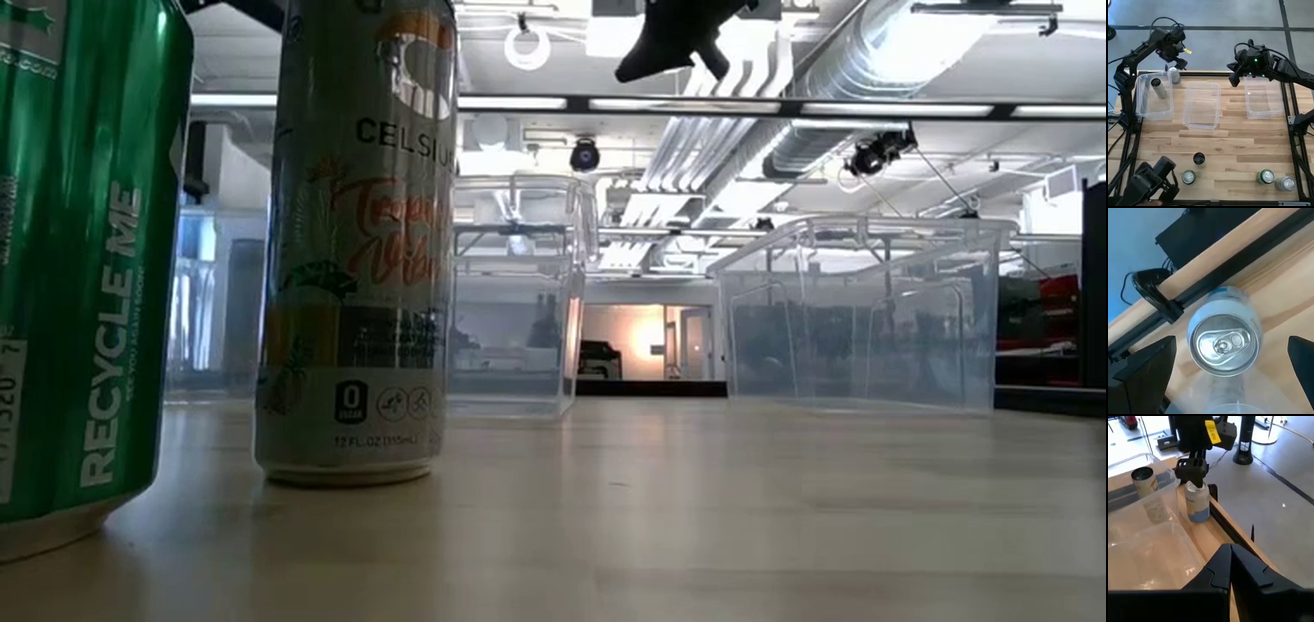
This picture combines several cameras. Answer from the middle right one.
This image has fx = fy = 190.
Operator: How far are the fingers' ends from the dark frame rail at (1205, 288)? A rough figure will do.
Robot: Around 0.14 metres
